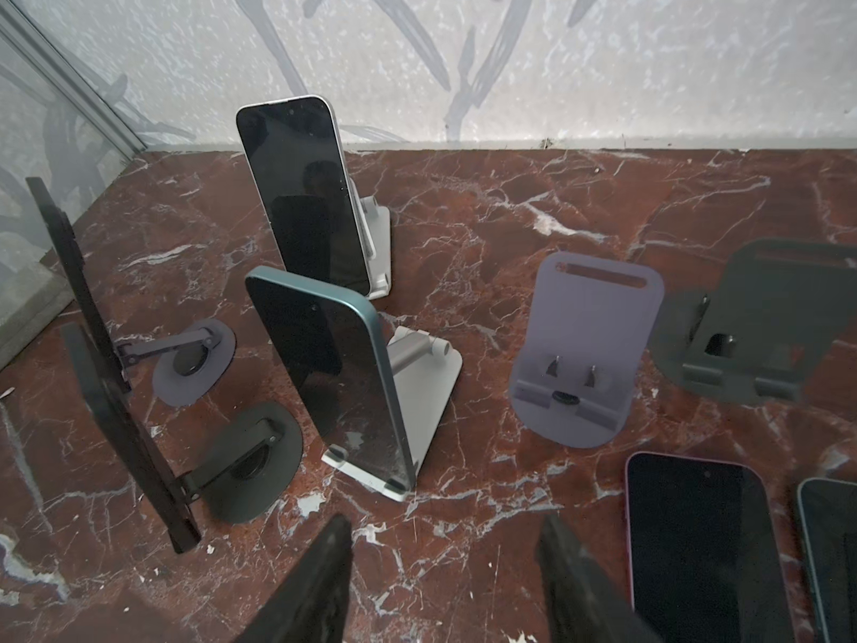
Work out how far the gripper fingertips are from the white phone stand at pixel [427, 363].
19 centimetres
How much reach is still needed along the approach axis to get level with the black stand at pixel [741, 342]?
11 centimetres
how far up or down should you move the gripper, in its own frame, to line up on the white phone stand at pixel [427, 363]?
down 7 centimetres
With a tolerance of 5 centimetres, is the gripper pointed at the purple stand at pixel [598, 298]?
no
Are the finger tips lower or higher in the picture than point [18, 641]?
higher
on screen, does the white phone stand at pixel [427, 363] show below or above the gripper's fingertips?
above
